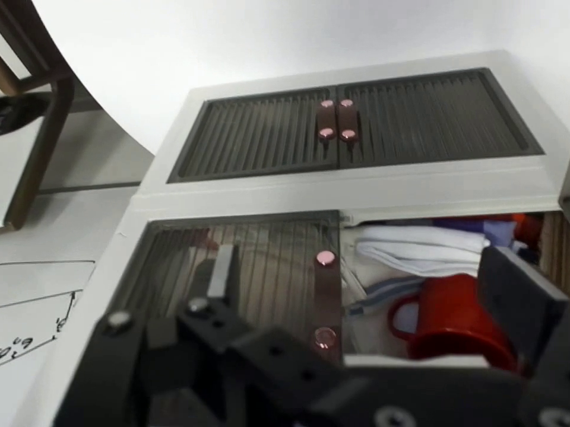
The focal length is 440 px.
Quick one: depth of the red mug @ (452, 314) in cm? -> Somewhere near 37.8 cm.
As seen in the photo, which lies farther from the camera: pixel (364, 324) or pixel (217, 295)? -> Pixel (364, 324) sits farther back.
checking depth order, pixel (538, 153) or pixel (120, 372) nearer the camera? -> pixel (120, 372)
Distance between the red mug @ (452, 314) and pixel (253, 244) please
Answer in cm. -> Roughly 18.5 cm.
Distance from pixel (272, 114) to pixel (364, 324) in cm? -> My estimate is 29.7 cm.
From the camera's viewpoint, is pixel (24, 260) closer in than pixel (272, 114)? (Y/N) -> N
